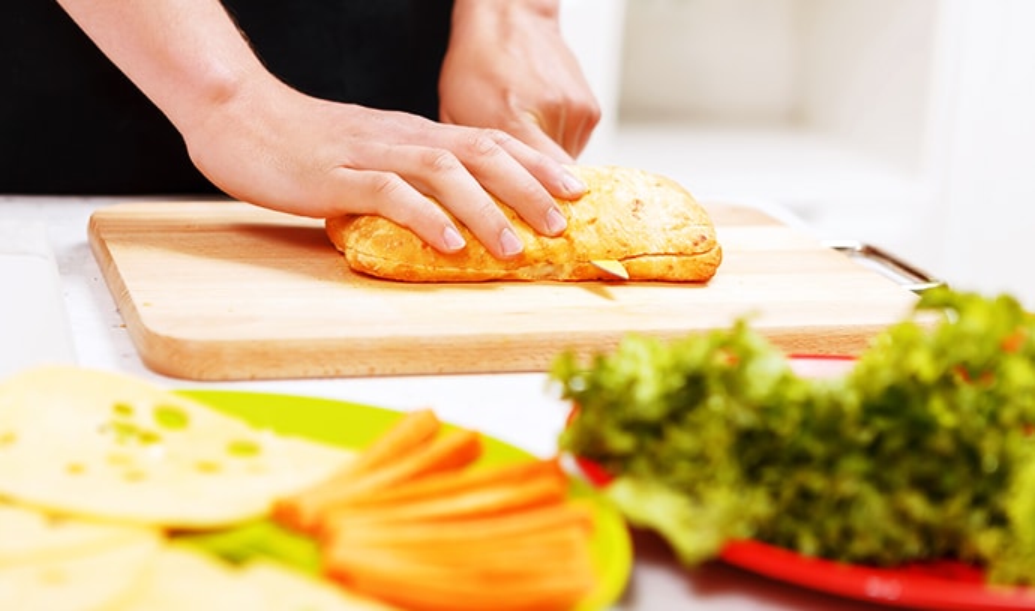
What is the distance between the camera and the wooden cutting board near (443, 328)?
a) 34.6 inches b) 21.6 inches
a
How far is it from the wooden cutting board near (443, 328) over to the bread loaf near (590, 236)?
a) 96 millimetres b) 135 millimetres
b
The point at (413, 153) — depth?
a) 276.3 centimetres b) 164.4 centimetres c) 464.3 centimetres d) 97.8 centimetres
d
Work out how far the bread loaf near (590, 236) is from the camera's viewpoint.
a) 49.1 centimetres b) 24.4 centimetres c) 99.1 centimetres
c
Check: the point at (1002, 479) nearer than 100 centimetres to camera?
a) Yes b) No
a
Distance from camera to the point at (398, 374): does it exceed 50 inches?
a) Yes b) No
b
